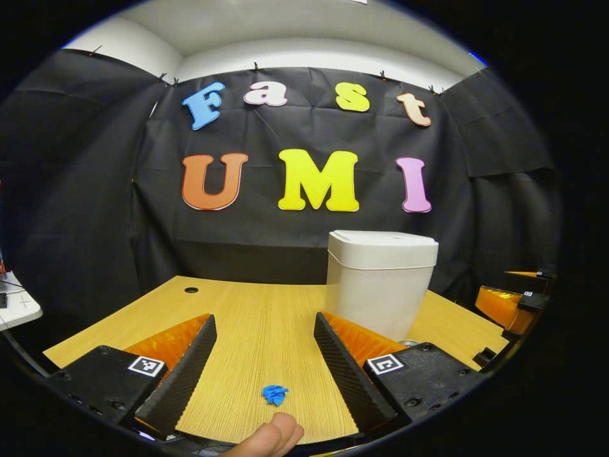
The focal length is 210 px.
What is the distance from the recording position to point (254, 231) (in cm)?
76.5

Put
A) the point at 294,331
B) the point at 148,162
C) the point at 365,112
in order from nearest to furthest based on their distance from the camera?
the point at 294,331 → the point at 148,162 → the point at 365,112

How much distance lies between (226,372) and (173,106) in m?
1.213

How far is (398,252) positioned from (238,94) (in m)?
1.051

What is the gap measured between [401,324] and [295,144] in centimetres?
81.9

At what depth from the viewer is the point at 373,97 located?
0.860 metres

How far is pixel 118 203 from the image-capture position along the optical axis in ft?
1.811

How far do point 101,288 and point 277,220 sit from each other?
2.588 ft

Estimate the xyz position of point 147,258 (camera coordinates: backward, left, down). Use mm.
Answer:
(-674, 670, 148)

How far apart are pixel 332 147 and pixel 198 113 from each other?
0.652m

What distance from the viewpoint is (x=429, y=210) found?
2.691 feet

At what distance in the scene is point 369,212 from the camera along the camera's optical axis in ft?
2.751

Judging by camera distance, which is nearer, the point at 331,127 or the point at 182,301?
the point at 182,301

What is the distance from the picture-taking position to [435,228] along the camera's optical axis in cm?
81.6

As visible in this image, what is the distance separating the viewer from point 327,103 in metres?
0.833

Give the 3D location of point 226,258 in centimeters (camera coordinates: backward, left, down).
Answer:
(-74.2, 30.1, 13.5)

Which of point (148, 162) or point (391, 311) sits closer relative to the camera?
point (391, 311)

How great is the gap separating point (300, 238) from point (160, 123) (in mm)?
903

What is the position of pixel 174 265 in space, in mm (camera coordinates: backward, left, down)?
(-716, 542, 180)

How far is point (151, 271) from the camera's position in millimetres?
680

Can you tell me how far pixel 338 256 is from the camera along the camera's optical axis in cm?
33.5

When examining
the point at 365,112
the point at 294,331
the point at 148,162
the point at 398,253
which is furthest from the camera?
the point at 365,112

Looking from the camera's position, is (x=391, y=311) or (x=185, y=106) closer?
(x=391, y=311)
